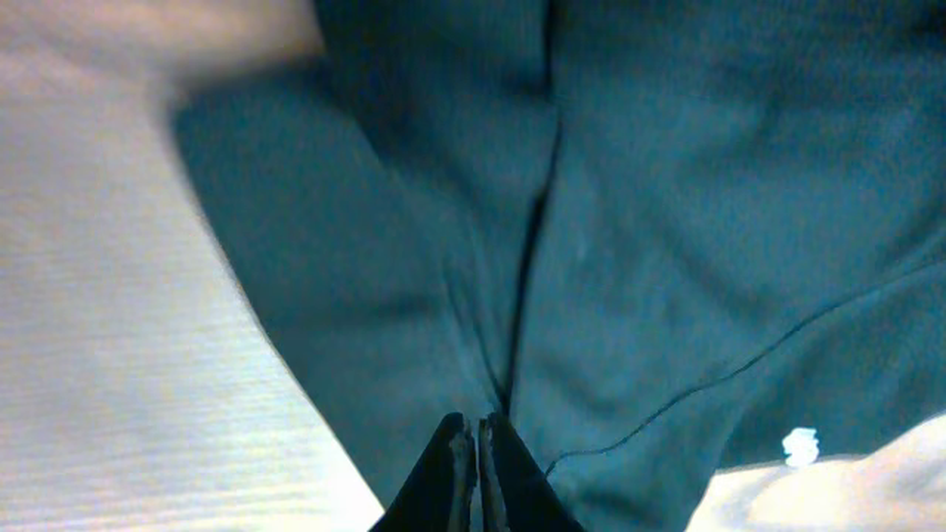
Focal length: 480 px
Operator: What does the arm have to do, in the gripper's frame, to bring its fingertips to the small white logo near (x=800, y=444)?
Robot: 150 millimeters right; 98 millimeters down; 91 millimeters forward
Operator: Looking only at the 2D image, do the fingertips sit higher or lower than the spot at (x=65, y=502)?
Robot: higher
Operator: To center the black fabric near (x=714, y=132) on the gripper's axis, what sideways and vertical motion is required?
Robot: 80 millimeters right; 43 millimeters up
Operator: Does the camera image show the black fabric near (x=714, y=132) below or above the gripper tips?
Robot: above
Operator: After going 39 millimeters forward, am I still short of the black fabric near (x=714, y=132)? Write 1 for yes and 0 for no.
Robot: 1
